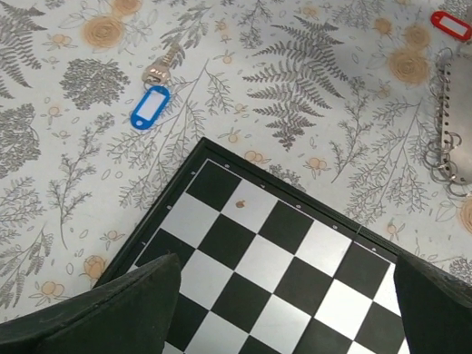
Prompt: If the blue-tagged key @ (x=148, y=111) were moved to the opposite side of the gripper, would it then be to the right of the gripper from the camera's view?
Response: yes

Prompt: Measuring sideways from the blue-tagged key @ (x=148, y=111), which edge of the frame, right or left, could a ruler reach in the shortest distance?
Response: left

